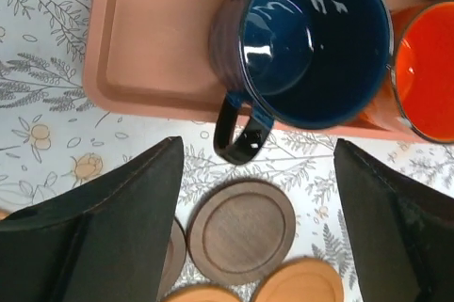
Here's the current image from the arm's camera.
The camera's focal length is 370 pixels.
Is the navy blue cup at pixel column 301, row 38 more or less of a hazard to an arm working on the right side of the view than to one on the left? More
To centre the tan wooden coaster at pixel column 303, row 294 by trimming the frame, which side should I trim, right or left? Left
